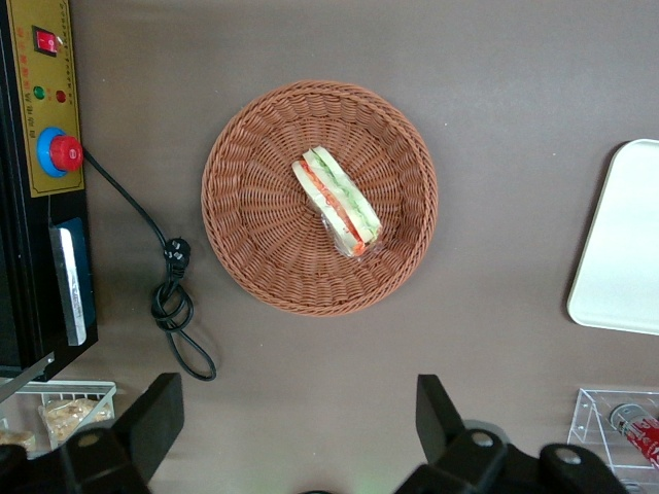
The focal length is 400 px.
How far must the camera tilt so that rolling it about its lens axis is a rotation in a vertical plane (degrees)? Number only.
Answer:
76
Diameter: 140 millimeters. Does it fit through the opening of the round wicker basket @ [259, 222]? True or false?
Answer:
true
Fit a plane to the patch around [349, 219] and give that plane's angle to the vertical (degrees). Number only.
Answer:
57
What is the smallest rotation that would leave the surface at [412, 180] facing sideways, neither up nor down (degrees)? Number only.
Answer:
29
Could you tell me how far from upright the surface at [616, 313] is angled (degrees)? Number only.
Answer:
88
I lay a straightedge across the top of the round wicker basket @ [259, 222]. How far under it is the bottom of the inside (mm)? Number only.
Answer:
45
